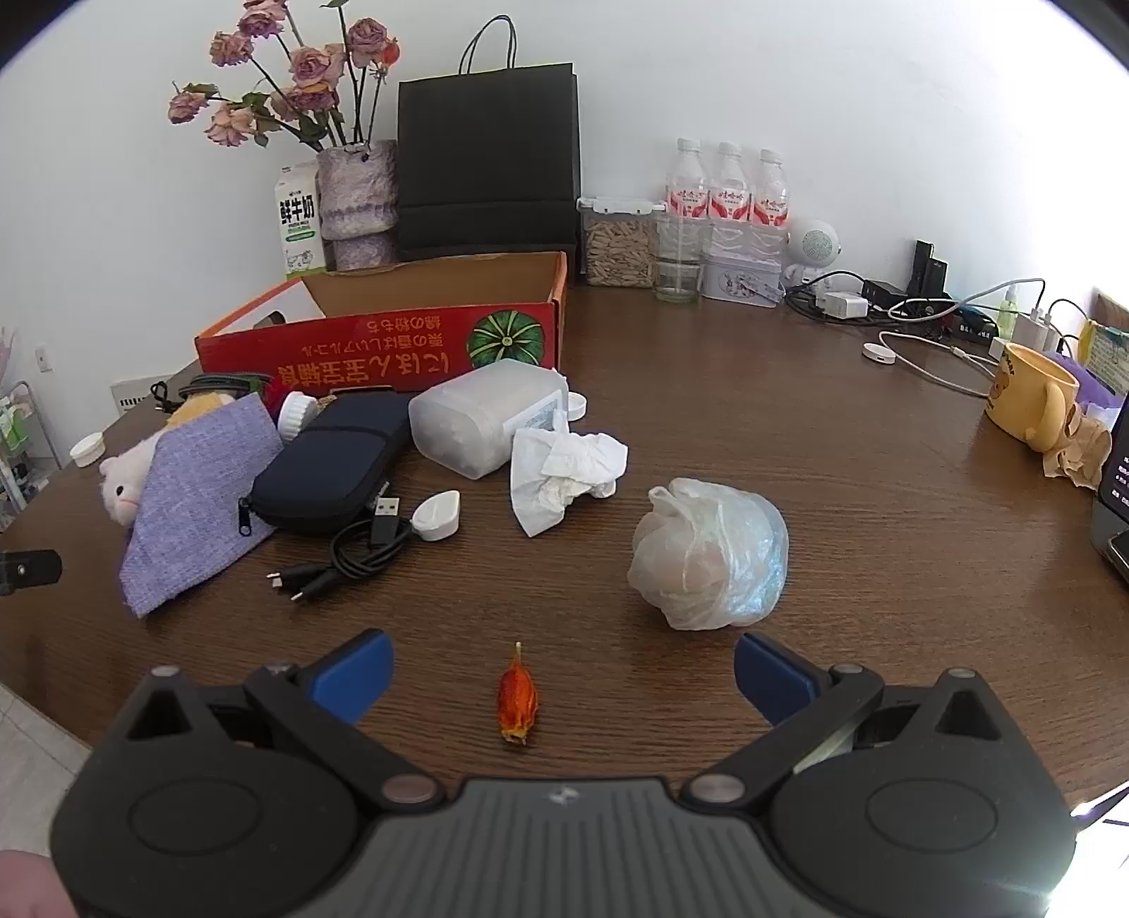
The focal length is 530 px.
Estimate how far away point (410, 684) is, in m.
0.197
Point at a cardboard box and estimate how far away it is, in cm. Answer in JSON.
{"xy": [409, 326], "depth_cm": 37.0}
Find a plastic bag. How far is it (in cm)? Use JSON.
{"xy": [711, 546], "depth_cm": 18.6}
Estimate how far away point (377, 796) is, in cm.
5.3
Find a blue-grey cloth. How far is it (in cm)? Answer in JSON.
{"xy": [209, 460], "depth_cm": 26.1}
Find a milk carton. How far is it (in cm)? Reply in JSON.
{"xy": [300, 221], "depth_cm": 66.1}
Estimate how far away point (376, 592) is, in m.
0.237
